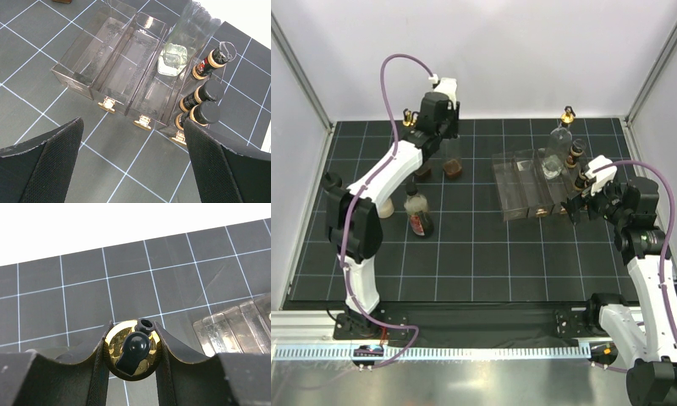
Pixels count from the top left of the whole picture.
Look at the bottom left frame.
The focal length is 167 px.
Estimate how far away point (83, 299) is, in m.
0.376
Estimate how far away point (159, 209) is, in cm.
40.7
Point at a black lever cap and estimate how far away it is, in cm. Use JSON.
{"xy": [131, 352], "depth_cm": 8.6}
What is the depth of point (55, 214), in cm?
38.4
